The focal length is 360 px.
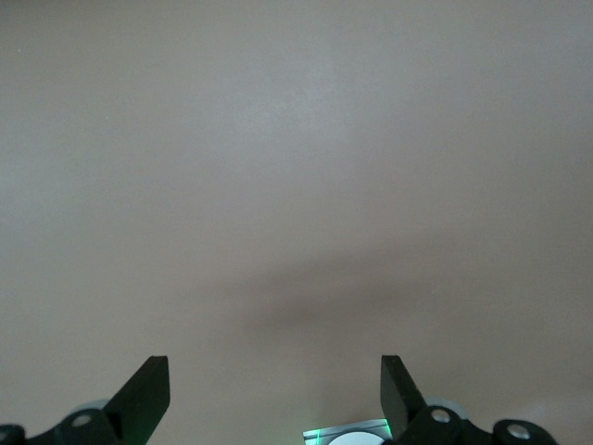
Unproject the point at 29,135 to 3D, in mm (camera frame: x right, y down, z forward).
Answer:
(-453, -152, 597)

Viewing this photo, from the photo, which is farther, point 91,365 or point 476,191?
point 91,365

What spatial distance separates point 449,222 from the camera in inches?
23.65

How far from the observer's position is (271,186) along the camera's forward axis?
1.966 feet

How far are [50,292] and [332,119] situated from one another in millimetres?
585

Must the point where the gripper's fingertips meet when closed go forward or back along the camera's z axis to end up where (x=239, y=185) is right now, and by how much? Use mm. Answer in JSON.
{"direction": "forward", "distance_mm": 436}

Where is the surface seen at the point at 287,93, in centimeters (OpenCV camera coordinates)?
(-1.9, -21.3, 57.3)

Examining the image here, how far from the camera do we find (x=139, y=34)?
0.56 m

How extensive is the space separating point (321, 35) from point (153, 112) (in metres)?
0.30

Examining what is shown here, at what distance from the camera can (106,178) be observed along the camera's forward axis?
1.987 feet

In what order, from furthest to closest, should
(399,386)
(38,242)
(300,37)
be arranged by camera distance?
1. (38,242)
2. (300,37)
3. (399,386)

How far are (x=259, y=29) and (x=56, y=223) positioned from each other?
47.8cm

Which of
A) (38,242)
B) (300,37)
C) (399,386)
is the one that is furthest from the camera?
(38,242)

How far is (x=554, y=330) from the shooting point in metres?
0.63

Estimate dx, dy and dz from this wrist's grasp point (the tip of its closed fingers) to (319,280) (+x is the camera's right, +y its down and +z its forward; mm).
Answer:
(45, 31, 460)

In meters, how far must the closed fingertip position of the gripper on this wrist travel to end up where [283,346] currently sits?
0.51

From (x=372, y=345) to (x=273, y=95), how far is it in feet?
1.51

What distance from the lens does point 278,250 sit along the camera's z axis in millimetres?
617

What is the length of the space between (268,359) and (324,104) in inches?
17.89

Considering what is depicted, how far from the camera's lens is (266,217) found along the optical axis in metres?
0.61

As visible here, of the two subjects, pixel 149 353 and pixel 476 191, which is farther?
pixel 149 353

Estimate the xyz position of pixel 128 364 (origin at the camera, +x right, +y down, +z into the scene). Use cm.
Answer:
(-31.8, 25.7, 66.2)

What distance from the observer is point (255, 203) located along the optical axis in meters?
0.60

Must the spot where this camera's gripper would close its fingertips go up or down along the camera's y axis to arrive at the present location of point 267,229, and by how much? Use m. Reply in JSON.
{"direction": "up", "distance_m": 0.057}

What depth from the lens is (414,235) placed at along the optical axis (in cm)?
60.6

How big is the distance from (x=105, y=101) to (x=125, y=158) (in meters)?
0.10
